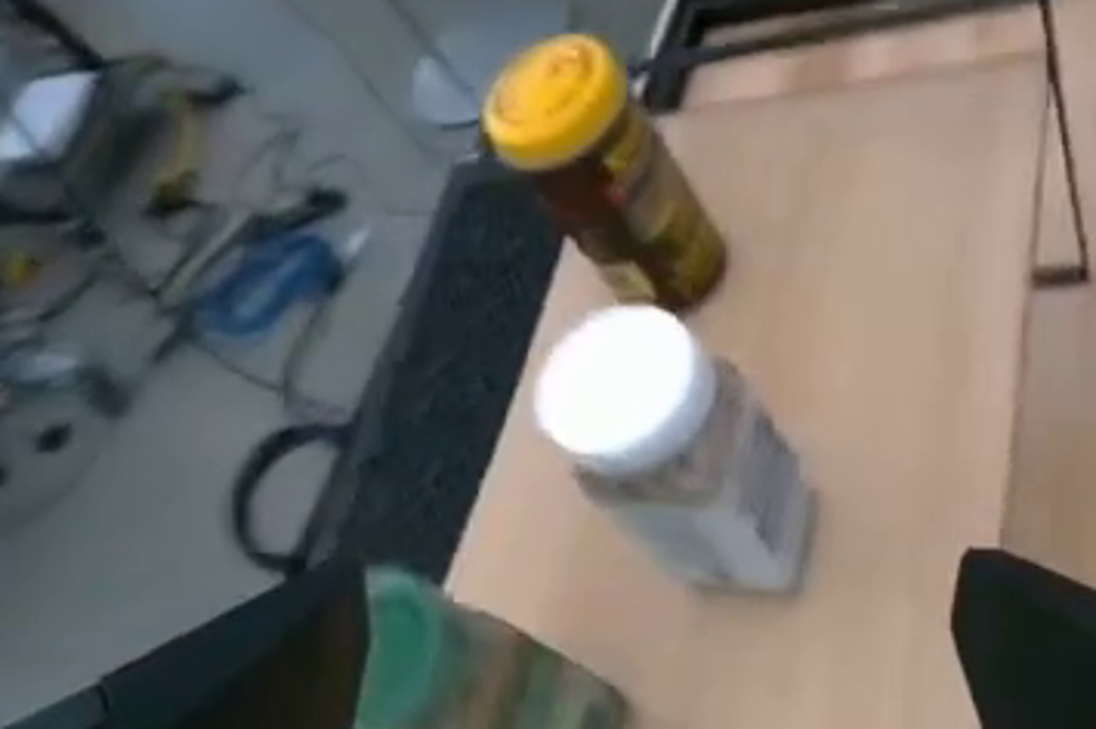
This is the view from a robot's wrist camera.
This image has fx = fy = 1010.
1. How far into the scene is the white-lidded jar @ (649, 412), counting from the camera, in centimeters?
24.9
2. How far into the scene is the green lid @ (409, 662), counting from the camera, in centimeters?
24.5
3. How far into the scene is the green-lidded jar @ (486, 708), counting from the camera, in centimeters?
25.5
4. Give me the width of the white-lidded jar @ (649, 412), please. Use centimeters.
5.1
